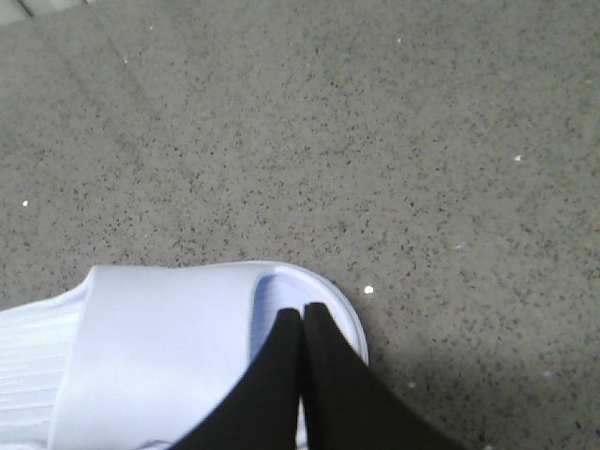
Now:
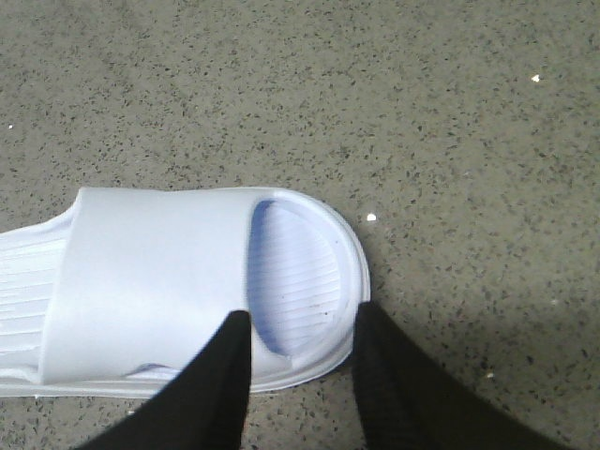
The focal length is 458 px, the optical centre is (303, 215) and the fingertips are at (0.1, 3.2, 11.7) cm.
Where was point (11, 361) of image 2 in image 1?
[17, 436]
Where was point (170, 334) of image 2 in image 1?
[174, 410]
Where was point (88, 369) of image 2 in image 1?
[95, 445]
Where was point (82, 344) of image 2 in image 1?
[90, 419]
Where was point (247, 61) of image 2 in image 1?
[251, 142]
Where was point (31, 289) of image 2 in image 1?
[42, 362]
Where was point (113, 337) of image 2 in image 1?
[121, 412]
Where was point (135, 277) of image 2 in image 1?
[142, 354]
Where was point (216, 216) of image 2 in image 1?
[220, 292]
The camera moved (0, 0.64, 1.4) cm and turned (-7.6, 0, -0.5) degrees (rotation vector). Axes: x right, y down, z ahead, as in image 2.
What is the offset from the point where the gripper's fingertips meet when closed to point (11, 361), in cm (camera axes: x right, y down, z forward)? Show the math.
In image 1: (17, 436)
Lens distortion: small
Without the rotation = (17, 436) rotated by (7.6, 0, 0.5) degrees = (30, 363)
Parallax in x = 30 - 11 = 19 px
Pixels from centre = 30 - 303 = -273 px
Depth = (focal length · move right - pixels from centre · move ahead) / parallax = (458 · 0 - (-273) · 1.4) / 19 = (0 - (-382.2)) / 19 = 382.2 / 19 = 20.1 cm
Right of the camera ≈ -12.7 cm
Down from the camera ≈ 6.3 cm
Offset = (right, down, depth) - fingertips = (-12.7, 6.3, 20.1) - (0.1, 3.2, 11.7) = (-12.8, 3.1, 8.4) cm
Between the fingers? no
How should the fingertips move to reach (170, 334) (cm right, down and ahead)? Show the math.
In image 1: (174, 410)
Lens distortion: small
Without the rotation = (174, 410) rotated by (7.6, 0, 0.5) degrees = (178, 341)
Parallax in x = 178 - 170 = 8 px, too small to triangulate
Depth by eye ≈ 17.9 cm
Right of the camera = (x - centre x) · depth / focal length = (170 - 303) · 17.9 / 458 = -5.2 cm
Down from the camera = (y - centre y) · depth / focal length = (334 - 215) · 17.9 / 458 = 4.7 cm
Offset = (right, down, depth) - fingertips = (-5.2, 4.7, 17.9) - (0.1, 3.2, 11.7) = (-5.3, 1.5, 6.2) cm
Between the fingers? no
